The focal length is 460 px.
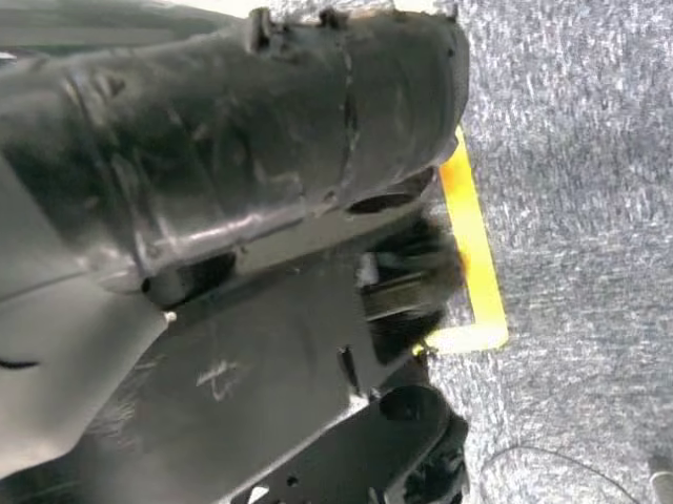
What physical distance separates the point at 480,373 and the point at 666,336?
0.389 ft

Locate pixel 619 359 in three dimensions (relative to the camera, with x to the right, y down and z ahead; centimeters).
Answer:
(18.7, 7.1, 30.0)

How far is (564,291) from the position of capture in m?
0.298

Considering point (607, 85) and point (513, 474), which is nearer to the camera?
point (607, 85)

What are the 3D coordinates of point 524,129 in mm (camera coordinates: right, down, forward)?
(113, -74, 276)

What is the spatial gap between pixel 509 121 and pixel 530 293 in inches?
4.47

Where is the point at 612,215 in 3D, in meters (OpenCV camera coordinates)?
(0.166, -0.022, 0.275)

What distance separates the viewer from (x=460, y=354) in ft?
1.101

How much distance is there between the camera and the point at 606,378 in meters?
0.307

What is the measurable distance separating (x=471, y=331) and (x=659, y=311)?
0.376 ft

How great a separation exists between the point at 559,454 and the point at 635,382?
78 mm

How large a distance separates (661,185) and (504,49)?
0.119 metres

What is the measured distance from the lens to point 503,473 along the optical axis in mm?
355

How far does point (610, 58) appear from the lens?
0.251m

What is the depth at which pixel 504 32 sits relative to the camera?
0.864 ft

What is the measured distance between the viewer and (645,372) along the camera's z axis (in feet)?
0.977

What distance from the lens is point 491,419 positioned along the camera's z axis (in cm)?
34.4

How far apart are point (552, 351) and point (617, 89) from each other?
169 millimetres

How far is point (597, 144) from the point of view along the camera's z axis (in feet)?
0.873
